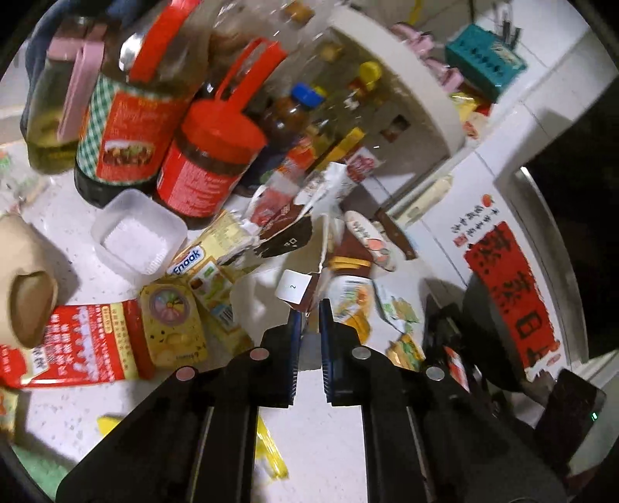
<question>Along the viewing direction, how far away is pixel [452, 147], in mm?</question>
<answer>341 millimetres</answer>
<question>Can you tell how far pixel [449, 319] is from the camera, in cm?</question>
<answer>54.5 centimetres</answer>
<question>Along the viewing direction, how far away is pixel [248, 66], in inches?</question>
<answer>7.3 inches</answer>
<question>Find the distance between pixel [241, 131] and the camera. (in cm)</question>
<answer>19.0 centimetres</answer>
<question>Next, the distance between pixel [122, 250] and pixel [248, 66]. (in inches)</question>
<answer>8.4 inches</answer>
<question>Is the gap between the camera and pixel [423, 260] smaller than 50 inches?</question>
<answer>yes</answer>
